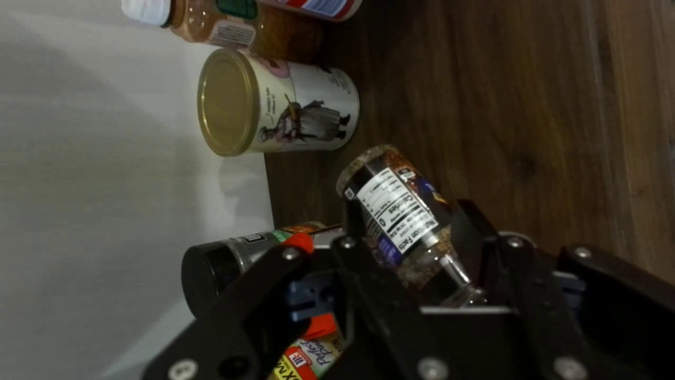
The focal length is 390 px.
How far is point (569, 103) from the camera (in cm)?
20.4
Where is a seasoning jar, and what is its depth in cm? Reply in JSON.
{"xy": [277, 106], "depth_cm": 24.5}
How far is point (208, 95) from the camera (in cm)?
26.7
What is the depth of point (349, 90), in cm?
29.6
